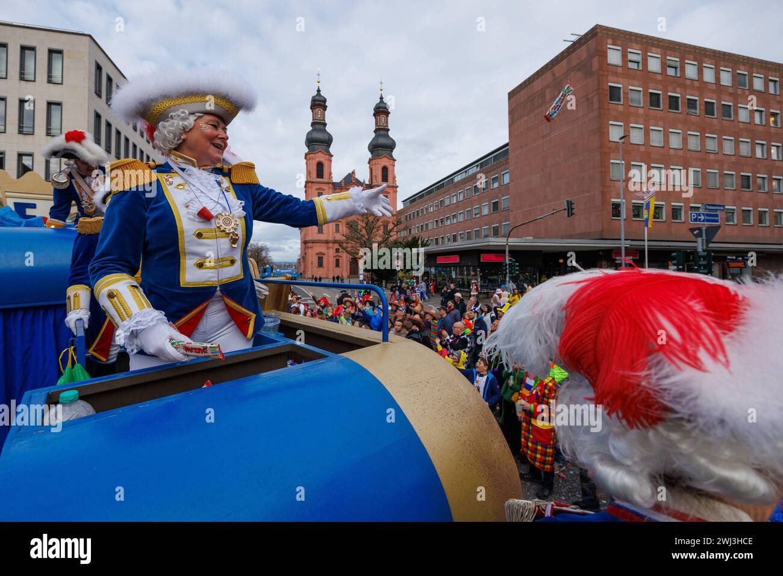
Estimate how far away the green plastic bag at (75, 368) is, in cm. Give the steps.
Edge pixels: (71, 345), (71, 383)
True size ≈ 15.7 cm
Size in the image = 383 - 345 = 38 px
Focal length ≈ 390 px
Distance = focal length × true size / size in the image = 390 × 15.7 / 38 = 161.1 cm
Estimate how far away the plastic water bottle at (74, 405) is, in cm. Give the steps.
Edge pixels: (55, 418), (94, 409)
True size ≈ 13.1 cm
Size in the image = √((94 - 55)² + (418 - 409)²) = 40 px
Distance = focal length × true size / size in the image = 390 × 13.1 / 40 = 127.7 cm
